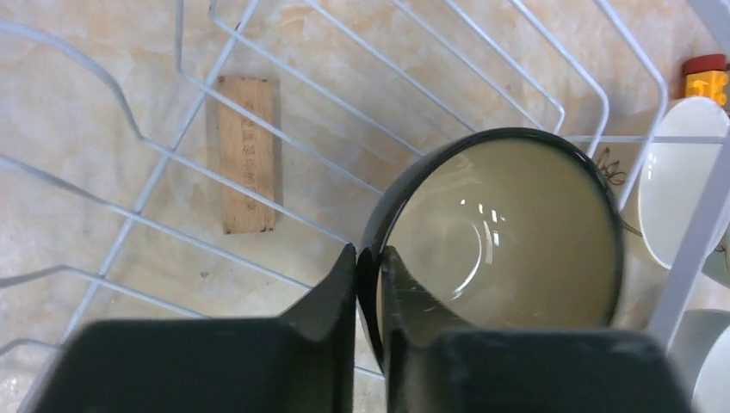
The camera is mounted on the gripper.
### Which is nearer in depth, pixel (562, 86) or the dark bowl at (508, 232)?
That's the dark bowl at (508, 232).

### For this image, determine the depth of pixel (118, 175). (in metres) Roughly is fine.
0.17 m.

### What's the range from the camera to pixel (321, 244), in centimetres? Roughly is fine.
Roughly 21 cm from the viewpoint.

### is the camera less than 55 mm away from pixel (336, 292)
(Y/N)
N

